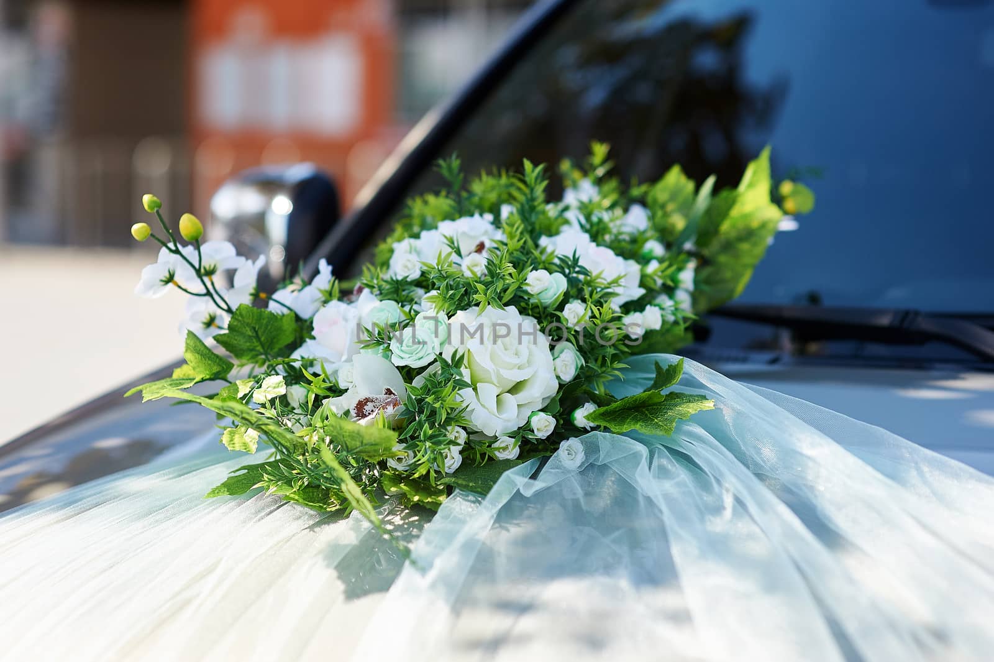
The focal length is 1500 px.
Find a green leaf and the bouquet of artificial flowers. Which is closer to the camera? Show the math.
Green leaf: at (738, 239), depth ≈ 131.2 cm
Bouquet of artificial flowers: at (460, 328), depth ≈ 106.0 cm
Depths: 106.0 < 131.2
Answer: bouquet of artificial flowers
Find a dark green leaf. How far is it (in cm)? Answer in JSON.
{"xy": [649, 411], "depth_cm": 107.7}
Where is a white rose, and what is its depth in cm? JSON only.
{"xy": [502, 368], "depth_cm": 105.0}
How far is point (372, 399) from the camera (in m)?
1.055
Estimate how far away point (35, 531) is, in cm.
110.3
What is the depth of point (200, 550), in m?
1.029
